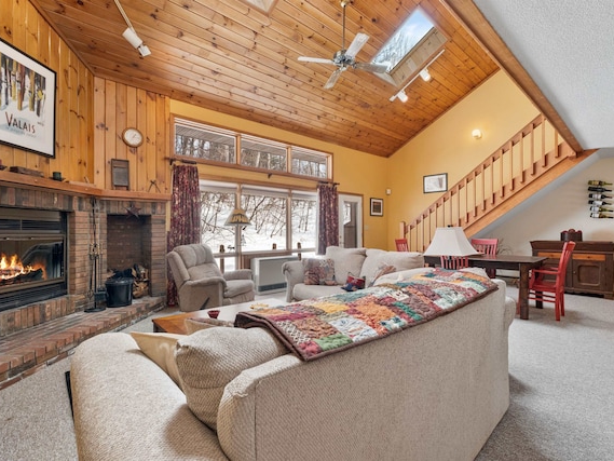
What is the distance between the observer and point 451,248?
7.86 feet

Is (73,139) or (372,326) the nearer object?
(372,326)

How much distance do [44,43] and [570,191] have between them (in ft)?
26.8

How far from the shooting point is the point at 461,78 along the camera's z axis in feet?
22.6

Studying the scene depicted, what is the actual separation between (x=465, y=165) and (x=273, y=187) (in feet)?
14.5

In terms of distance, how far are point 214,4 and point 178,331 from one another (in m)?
3.70

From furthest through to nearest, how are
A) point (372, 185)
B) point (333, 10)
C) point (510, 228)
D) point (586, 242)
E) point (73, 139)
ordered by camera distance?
point (372, 185) > point (510, 228) > point (586, 242) > point (333, 10) > point (73, 139)

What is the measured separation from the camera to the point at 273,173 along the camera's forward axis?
607cm

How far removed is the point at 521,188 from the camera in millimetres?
5533

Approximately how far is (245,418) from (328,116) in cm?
635

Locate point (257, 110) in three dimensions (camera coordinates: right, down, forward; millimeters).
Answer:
(-859, -2068, 5621)

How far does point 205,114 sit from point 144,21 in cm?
160

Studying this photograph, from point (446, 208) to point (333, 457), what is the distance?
6.59 meters

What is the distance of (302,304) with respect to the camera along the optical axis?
45.6 inches

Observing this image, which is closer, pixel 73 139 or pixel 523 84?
pixel 523 84

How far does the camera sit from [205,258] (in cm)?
452

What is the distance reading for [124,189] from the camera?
4.38 metres

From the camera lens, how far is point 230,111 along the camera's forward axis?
5.43 meters

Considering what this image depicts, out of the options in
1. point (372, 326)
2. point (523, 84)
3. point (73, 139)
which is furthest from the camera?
point (73, 139)

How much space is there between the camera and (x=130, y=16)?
363 centimetres

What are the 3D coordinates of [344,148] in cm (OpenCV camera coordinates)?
(86, -188, 751)

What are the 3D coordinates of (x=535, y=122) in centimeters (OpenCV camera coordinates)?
(371, -175, 540)

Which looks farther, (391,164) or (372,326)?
(391,164)
